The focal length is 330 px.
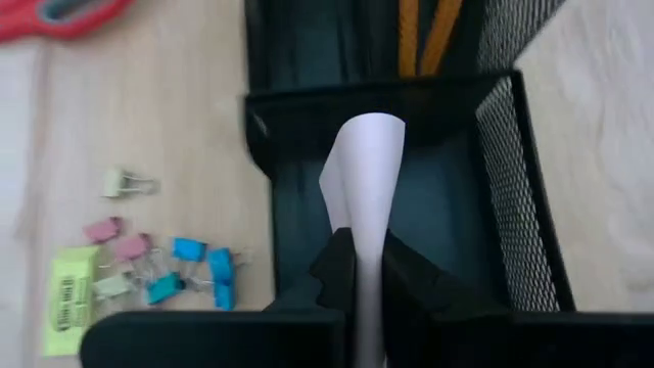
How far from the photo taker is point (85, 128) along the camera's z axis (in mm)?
183

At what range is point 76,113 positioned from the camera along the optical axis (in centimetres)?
18.5

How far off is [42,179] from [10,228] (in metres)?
0.029

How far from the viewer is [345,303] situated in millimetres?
61

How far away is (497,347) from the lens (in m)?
0.038

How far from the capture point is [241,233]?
0.165 meters

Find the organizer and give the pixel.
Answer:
(511, 184)

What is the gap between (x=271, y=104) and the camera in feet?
0.438

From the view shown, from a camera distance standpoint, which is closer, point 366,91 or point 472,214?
point 366,91

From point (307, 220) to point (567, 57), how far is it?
164 millimetres

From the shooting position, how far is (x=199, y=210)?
16.9 centimetres

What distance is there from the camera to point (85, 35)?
196 millimetres

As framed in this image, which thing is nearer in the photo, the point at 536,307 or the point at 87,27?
the point at 536,307

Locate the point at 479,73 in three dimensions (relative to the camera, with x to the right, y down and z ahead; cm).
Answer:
(5.9, -4.4, 12.8)

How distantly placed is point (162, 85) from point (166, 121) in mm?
22

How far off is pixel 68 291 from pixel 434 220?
7.27 inches

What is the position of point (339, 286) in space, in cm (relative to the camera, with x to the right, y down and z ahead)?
(0.2, 2.0, 6.6)

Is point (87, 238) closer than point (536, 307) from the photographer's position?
No
